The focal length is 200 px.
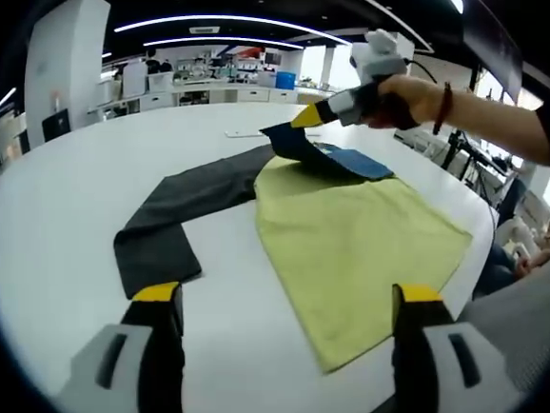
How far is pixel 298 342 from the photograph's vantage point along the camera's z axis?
137 millimetres

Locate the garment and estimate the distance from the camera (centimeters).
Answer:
(201, 204), 26.5 centimeters

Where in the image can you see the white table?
[87, 179]

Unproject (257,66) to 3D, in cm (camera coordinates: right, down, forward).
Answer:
(-59.0, -421.0, 496.1)

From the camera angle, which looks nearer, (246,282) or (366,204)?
(246,282)

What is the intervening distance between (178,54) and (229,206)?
21.575ft

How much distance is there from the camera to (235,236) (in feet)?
0.752

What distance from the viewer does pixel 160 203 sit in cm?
25.2

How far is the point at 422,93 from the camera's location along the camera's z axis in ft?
0.556

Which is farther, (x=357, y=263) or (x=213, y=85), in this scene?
(x=213, y=85)

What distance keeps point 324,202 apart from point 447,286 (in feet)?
0.743

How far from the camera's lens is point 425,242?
0.792 ft

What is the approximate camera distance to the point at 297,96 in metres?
2.389

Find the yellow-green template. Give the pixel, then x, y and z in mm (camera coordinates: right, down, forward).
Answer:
(353, 236), at (101, 39, 244)

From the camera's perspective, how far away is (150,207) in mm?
241

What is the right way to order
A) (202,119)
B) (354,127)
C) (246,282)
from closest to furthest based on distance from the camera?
(246,282)
(202,119)
(354,127)

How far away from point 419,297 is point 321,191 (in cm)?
25.4

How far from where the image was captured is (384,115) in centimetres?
21.9

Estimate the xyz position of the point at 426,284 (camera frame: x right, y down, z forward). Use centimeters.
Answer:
(18.6, 9.8, 18.2)

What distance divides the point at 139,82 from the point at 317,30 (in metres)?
5.065
